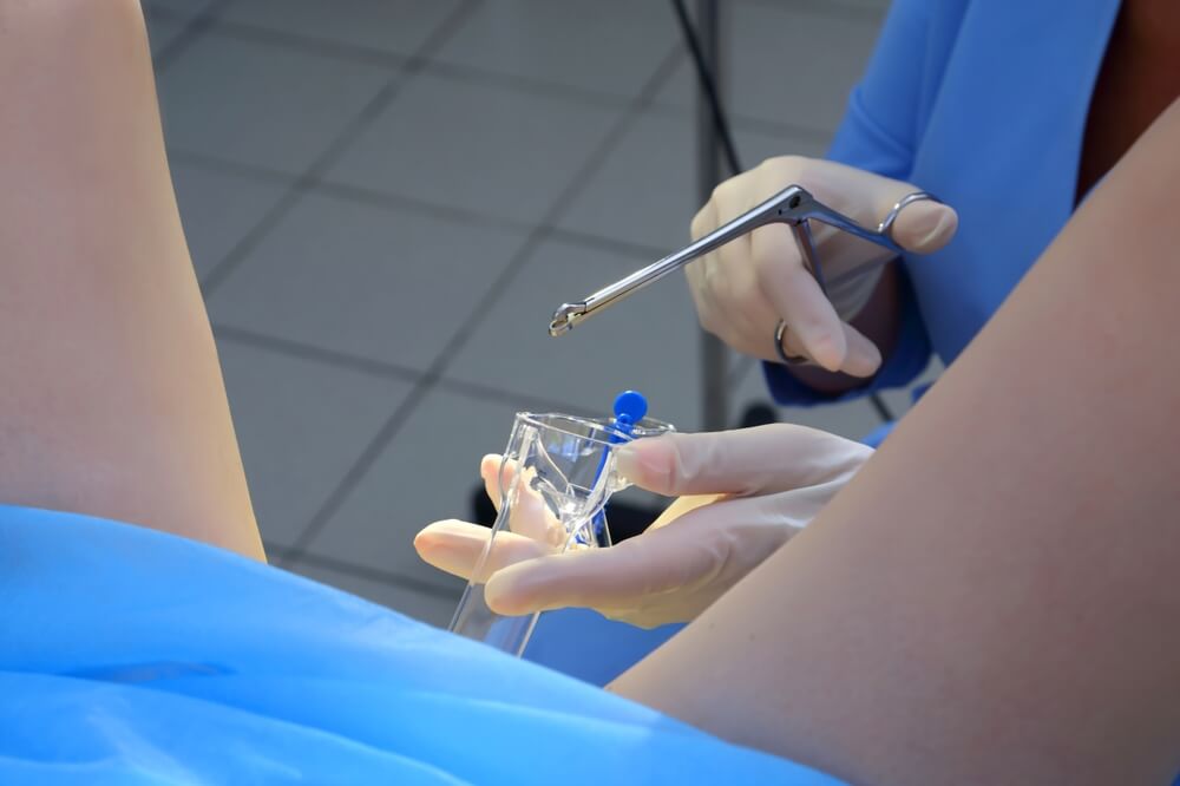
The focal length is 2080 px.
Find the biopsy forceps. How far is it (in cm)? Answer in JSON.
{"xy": [765, 214], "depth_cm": 81.9}
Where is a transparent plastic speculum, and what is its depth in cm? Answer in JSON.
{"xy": [545, 508], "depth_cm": 78.1}
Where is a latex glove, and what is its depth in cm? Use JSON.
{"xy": [680, 544], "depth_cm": 75.1}
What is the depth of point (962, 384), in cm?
64.6
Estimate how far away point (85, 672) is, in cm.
65.5
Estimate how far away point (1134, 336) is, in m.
0.625
